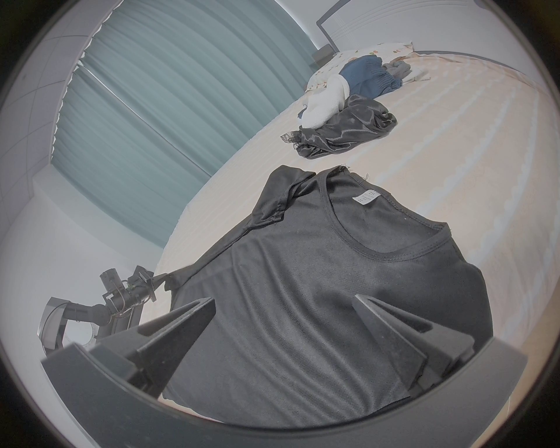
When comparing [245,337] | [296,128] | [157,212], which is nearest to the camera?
[245,337]

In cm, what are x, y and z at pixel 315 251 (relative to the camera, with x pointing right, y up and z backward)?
(4.7, -3.6, -19.5)

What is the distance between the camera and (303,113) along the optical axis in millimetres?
338

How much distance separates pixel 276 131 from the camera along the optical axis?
2.348 ft

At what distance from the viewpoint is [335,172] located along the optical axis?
0.24m

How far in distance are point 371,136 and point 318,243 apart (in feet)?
0.74

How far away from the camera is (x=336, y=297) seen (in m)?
0.14

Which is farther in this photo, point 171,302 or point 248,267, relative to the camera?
point 171,302

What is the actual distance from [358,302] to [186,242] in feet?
2.46

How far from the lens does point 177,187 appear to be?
1.58m

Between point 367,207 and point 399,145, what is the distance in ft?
0.45

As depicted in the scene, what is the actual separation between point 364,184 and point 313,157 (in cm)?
17.1

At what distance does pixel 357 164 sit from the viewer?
0.765 ft

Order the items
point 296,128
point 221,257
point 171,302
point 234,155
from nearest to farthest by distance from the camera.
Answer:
point 221,257
point 171,302
point 296,128
point 234,155

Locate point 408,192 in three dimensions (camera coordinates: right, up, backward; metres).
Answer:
(0.160, 0.040, -0.151)

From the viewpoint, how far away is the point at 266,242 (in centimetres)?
26.4

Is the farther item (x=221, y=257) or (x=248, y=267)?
(x=221, y=257)

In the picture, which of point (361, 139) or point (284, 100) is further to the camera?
point (284, 100)

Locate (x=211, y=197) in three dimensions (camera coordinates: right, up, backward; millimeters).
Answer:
(-387, 149, -802)

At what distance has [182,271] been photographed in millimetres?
436

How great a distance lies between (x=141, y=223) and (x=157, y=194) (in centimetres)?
65.3

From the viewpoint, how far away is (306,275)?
184mm

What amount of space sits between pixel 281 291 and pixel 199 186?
71.63 inches
